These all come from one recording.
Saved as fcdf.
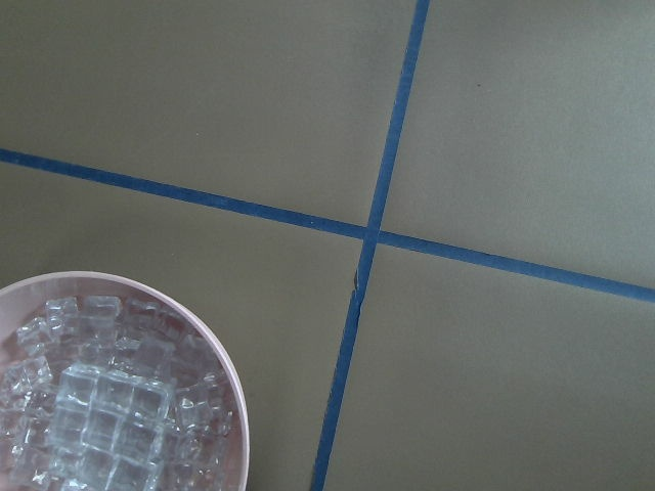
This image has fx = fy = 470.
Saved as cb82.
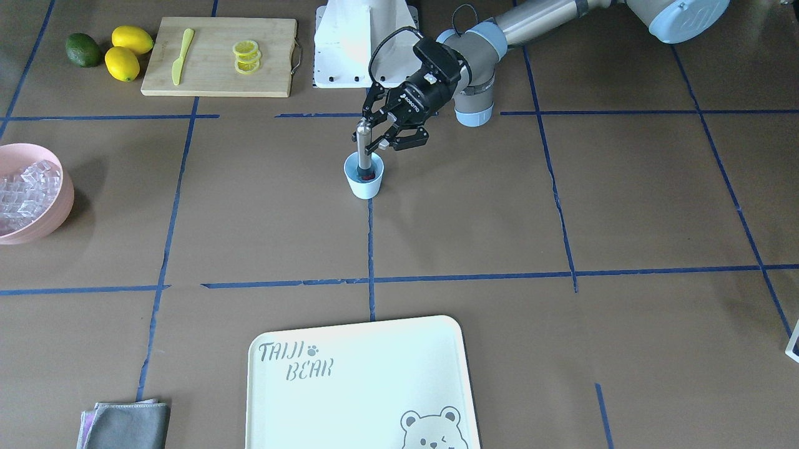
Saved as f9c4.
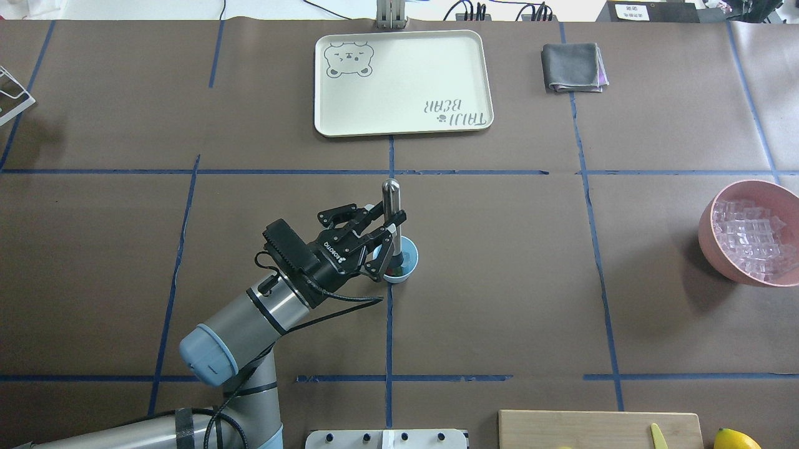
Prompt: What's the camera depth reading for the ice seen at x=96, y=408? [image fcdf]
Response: 30.4 centimetres

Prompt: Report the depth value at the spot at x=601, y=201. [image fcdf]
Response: 36.7 centimetres

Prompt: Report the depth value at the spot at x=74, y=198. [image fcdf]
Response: 37.5 centimetres

